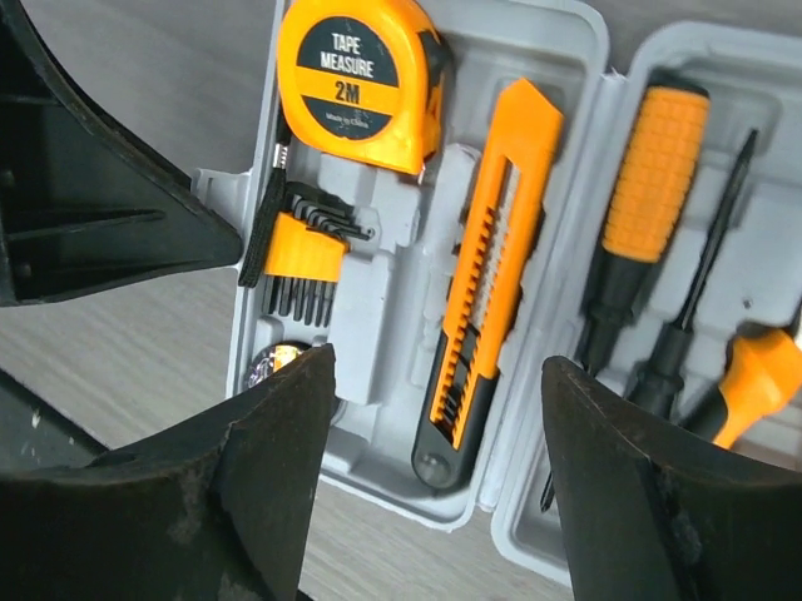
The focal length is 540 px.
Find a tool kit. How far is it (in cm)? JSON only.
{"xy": [684, 222], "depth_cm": 18.1}
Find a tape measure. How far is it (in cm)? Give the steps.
Pixel: (364, 56)
Edge pixels: (277, 71), (441, 90)
Size in the image = √((441 − 277)² + (90 − 71)²) = 165 px
Actual size ≈ 5.8 cm
Depth = focal length × actual size / size in the image = 540 × 5.8 / 165 = 19.0 cm
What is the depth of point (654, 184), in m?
0.17
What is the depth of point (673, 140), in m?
0.17
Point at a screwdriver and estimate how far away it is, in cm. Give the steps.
Pixel: (656, 174)
Edge pixels: (607, 217), (669, 237)
Size in the image = √((669 − 607)² + (237 − 217)²) = 65 px
Actual size ≈ 2.1 cm
Depth = focal length × actual size / size in the image = 540 × 2.1 / 65 = 17.4 cm
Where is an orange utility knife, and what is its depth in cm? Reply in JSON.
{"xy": [526, 119], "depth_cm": 18.0}
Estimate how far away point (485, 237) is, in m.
0.19
